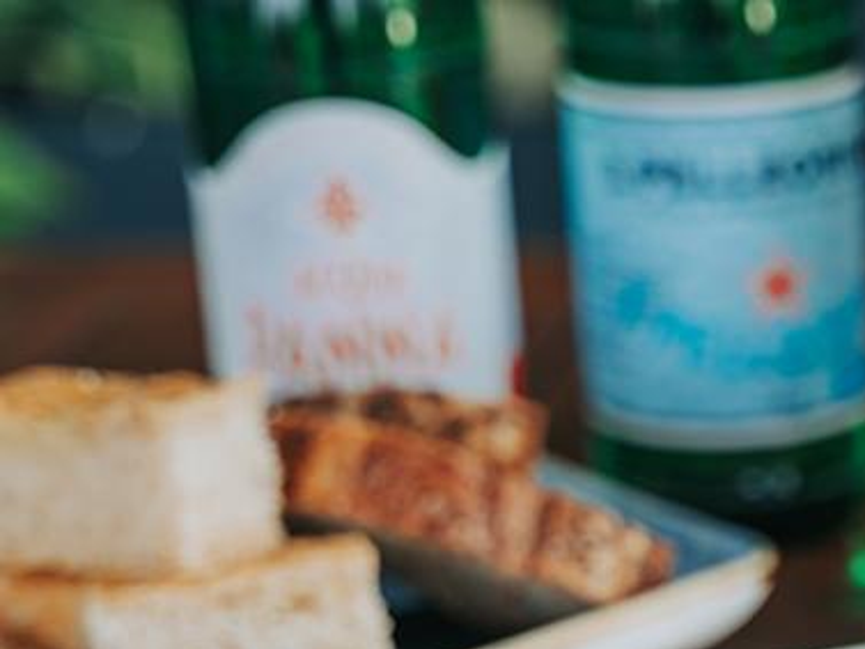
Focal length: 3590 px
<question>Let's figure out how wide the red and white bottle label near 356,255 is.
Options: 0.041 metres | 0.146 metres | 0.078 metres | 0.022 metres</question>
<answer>0.078 metres</answer>
